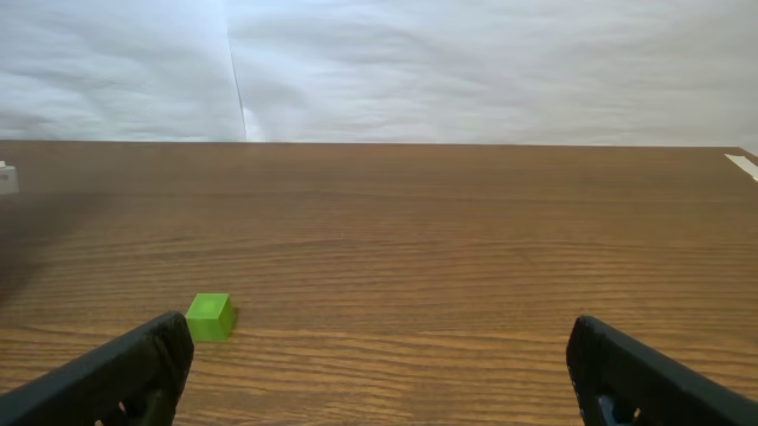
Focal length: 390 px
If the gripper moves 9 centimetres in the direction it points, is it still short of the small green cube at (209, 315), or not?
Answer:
Yes
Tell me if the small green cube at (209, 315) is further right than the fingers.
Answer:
No
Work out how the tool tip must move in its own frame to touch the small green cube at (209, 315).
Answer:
Left: 12.8 centimetres, down: 12.7 centimetres, forward: 14.4 centimetres
